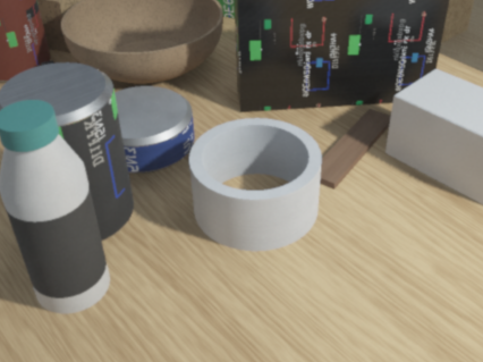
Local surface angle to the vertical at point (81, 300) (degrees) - 0°
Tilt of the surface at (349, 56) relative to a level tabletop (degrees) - 90°
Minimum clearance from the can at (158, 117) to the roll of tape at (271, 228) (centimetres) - 3.3 cm
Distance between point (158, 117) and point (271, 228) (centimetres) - 14.5 cm
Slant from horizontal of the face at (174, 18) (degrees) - 48°
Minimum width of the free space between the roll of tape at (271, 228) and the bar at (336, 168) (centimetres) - 0.5 cm
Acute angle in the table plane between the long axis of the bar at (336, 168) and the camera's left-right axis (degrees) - 55°
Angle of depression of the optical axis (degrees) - 40°
